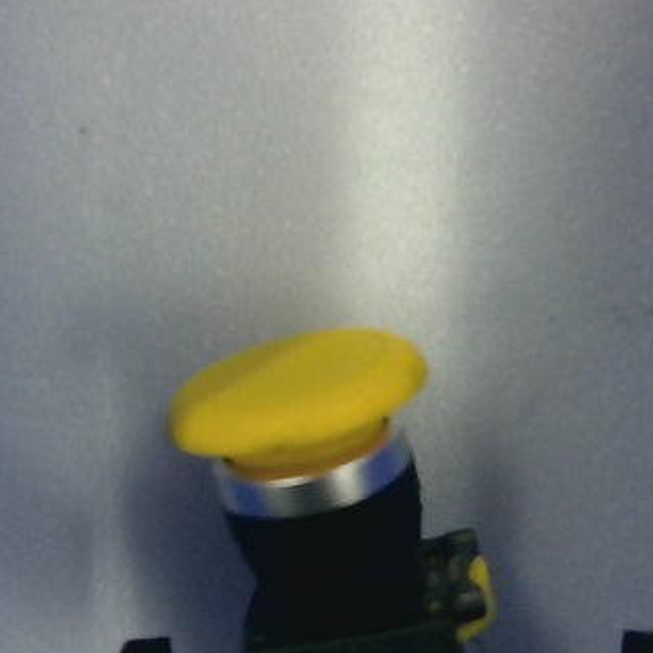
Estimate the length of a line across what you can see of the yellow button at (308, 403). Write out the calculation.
Physical span ~ 4.0 cm
Edge pixels: (175, 437), (427, 374)
Span in the image = sqrt((427 - 175)**2 + (437 - 374)**2) = 260 px
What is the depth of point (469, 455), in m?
0.164
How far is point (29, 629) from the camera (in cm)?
16.9
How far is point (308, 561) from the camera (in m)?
0.133
